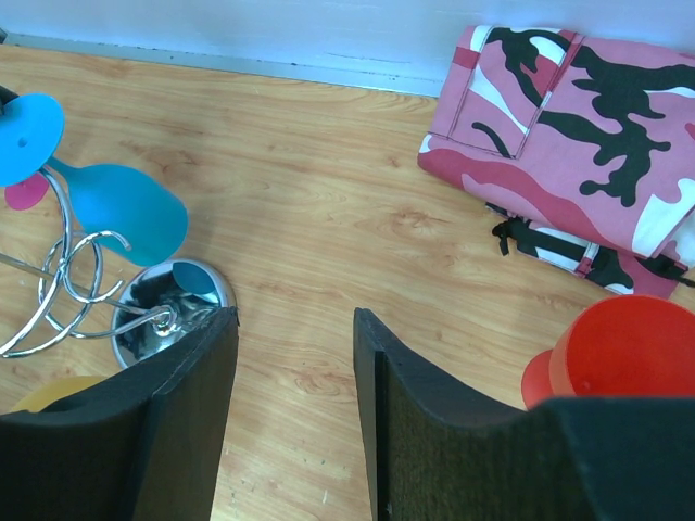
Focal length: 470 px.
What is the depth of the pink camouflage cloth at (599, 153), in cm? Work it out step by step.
Physical size ≈ 20.9 cm
Opposite edges: (577, 275), (620, 40)
Apparent size = √((620 − 577)² + (275 − 40)²) = 239 px
Depth = focal length × physical size ÷ apparent size = 470 × 20.9 ÷ 239 = 41.1 cm
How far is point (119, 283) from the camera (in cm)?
53.6
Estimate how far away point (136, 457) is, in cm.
6.4
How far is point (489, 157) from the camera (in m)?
0.436
